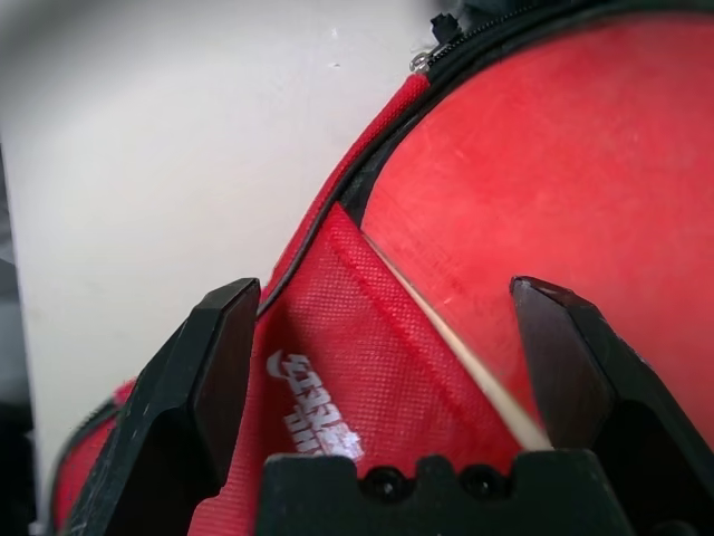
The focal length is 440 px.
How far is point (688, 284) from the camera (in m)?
0.124
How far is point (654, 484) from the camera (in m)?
0.072
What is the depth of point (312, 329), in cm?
13.6
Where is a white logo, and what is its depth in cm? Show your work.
Pixel: (318, 429)
Edges: (286, 425), (329, 397)
Span in pixels = √((329 - 286)² + (425 - 397)²) = 51 px
Physical span ≈ 1.6 cm
Distance from the camera = focal length × physical span / span in pixels = 440 × 1.6 / 51 = 13.8 cm
